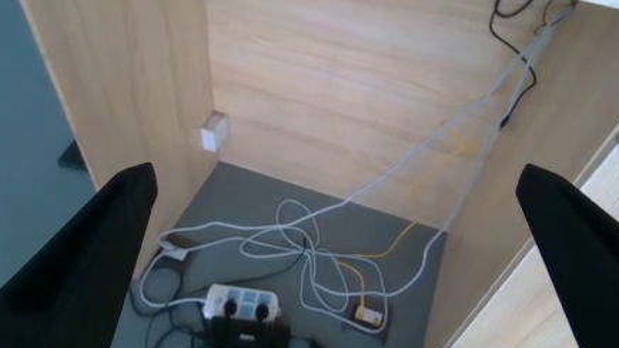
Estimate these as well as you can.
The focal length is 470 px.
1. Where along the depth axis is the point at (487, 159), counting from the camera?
Approx. 110.2 centimetres
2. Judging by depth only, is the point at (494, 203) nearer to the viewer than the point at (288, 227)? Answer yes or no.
Yes
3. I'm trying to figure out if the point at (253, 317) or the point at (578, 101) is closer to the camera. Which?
The point at (578, 101)
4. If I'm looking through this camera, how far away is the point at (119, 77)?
Approx. 88.6 centimetres
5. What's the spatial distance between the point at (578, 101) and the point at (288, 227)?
Approx. 81.2 centimetres
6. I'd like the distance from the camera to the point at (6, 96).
Approx. 156.3 centimetres
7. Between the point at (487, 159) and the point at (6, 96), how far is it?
Approx. 148.3 centimetres
